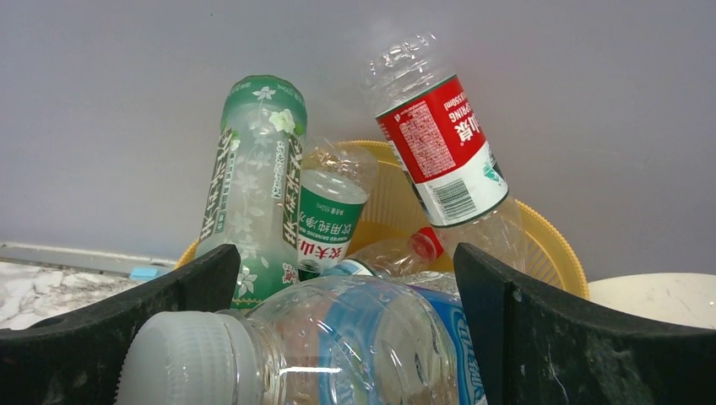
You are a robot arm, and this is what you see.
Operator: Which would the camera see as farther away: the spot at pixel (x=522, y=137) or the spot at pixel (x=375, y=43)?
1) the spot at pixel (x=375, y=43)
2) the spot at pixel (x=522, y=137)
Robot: 2) the spot at pixel (x=522, y=137)
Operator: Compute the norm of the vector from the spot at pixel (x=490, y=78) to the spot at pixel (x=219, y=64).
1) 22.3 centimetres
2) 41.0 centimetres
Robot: 1) 22.3 centimetres
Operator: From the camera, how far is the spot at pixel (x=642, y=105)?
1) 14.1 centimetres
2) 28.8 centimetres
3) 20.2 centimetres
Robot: 2) 28.8 centimetres
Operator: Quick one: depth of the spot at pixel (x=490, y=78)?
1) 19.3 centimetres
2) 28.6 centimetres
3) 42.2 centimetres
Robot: 2) 28.6 centimetres
